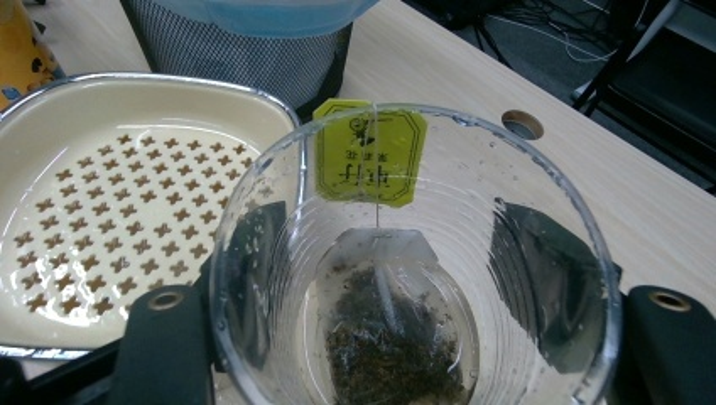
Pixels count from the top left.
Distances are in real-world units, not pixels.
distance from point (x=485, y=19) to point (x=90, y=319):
222.5 cm
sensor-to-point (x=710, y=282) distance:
32.6 cm
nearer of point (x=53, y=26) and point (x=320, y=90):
point (x=320, y=90)
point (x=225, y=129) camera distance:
21.0 cm
